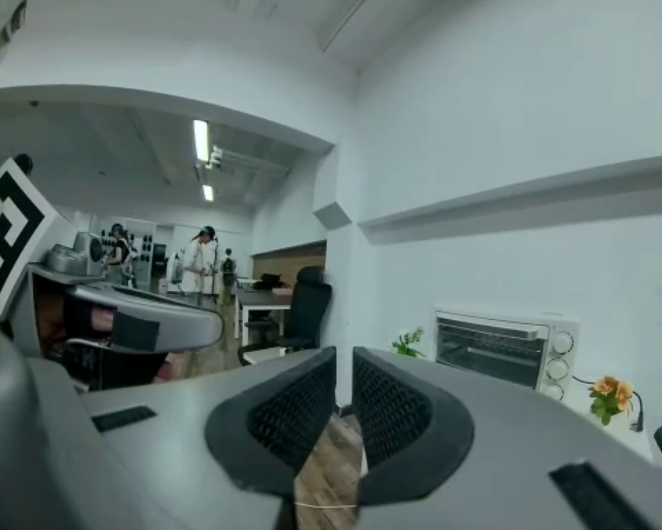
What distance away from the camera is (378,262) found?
1486 millimetres

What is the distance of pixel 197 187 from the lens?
4821 mm

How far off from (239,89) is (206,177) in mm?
3233

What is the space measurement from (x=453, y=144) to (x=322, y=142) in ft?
3.345

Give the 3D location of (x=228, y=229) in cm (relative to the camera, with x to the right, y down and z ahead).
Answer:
(-271.6, -89.7, 520.0)

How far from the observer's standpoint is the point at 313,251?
2634 mm

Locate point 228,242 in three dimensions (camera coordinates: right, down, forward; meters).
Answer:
(-2.702, -0.570, 5.210)

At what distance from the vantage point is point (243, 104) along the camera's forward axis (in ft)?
3.878

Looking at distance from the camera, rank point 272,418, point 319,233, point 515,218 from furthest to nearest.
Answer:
point 319,233, point 515,218, point 272,418

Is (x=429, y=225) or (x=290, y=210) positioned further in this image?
(x=290, y=210)

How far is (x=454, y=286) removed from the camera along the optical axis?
0.964 m

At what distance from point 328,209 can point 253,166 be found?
2.407 metres

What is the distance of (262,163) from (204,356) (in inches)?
114.82

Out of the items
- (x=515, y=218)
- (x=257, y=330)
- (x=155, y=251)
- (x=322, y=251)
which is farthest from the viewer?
(x=155, y=251)

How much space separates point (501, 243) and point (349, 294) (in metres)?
0.997

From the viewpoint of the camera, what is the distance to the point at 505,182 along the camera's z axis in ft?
2.038

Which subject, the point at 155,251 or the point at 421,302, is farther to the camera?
the point at 155,251

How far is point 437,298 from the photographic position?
1.048 m

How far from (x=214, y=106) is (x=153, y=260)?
5357mm

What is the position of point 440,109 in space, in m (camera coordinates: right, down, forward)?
(0.580, -0.832, 0.859)

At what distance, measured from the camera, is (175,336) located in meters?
0.115

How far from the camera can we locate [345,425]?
1.276 m

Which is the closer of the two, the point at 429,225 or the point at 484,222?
the point at 484,222
